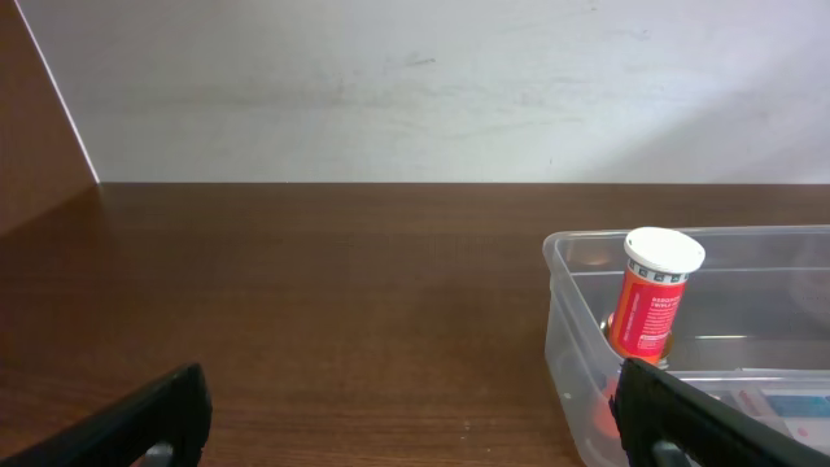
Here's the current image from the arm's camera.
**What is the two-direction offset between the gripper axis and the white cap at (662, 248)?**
Right: 119 mm and down: 23 mm

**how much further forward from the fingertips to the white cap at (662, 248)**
109 mm

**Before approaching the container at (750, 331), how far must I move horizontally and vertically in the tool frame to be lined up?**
Right: 267 mm and down: 144 mm

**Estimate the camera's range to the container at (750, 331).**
334 mm

